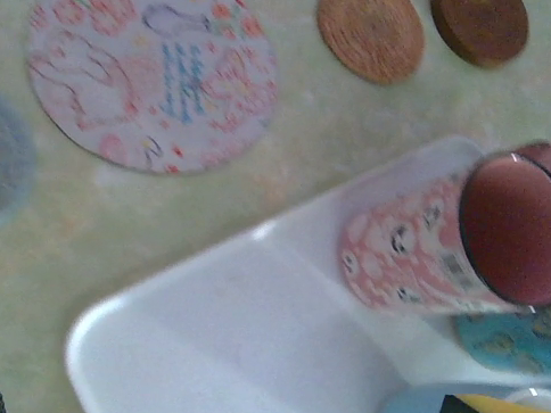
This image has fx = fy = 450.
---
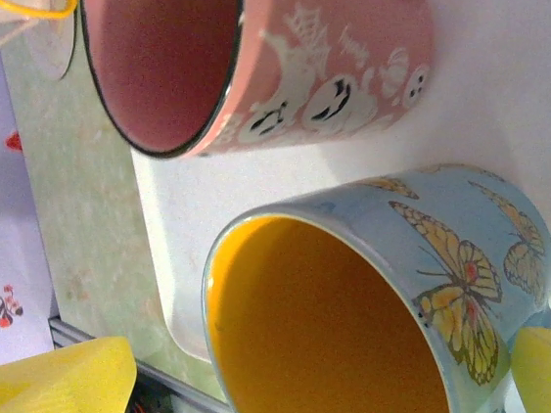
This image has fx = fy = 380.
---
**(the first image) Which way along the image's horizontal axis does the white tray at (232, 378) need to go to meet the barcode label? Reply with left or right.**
right

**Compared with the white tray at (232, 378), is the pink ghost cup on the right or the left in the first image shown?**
right

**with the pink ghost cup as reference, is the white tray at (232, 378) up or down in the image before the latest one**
down

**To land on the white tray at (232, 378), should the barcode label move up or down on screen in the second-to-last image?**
down

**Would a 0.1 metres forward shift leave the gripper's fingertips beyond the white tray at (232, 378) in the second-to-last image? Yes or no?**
no

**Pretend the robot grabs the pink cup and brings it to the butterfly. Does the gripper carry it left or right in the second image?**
right

